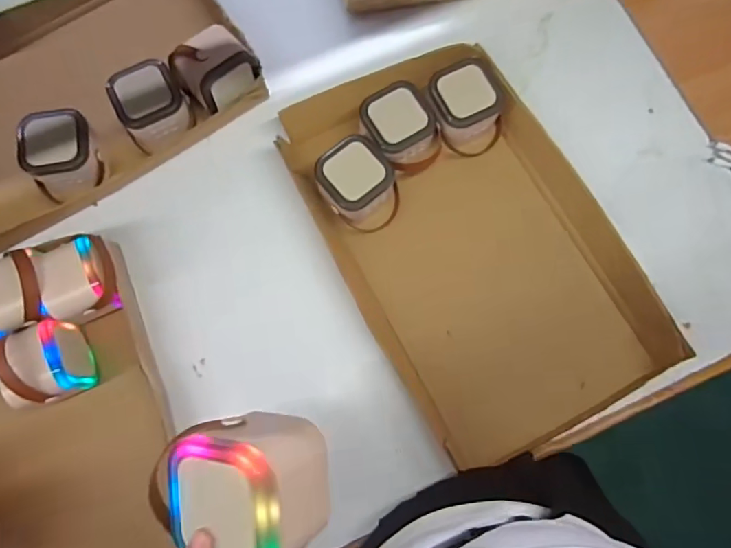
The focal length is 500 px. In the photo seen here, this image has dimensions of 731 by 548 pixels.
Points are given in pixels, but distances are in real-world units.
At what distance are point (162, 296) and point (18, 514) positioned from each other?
0.319 meters

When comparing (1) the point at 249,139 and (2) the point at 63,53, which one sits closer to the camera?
(1) the point at 249,139

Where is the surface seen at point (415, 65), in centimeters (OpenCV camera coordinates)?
(7.0, -29.0, 69.5)

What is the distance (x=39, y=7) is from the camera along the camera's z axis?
0.752m

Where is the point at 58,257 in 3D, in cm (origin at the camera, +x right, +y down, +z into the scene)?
(-36.3, -2.0, 59.3)

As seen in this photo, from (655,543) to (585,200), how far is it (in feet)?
1.892

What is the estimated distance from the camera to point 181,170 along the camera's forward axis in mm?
706

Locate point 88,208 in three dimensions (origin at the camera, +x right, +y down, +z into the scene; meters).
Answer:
(-0.381, -0.090, 0.690)

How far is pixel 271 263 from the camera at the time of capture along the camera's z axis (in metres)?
0.697

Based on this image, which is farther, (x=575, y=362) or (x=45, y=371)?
(x=575, y=362)

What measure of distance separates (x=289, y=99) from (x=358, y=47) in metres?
0.132

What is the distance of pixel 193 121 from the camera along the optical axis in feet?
2.300

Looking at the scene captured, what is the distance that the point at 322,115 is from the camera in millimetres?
700

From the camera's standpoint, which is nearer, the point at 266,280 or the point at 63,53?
the point at 266,280

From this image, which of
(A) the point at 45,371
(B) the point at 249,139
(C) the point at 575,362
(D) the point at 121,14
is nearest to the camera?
(A) the point at 45,371

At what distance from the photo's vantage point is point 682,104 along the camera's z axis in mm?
722

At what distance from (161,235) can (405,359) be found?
1.233 ft

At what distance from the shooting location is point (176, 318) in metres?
0.670

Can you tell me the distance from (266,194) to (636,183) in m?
0.540

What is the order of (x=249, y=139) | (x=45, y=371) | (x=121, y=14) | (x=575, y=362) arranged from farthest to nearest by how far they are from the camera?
(x=121, y=14), (x=249, y=139), (x=575, y=362), (x=45, y=371)

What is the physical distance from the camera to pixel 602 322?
2.123ft

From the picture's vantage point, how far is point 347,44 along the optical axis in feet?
2.443

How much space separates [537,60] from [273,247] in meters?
0.483
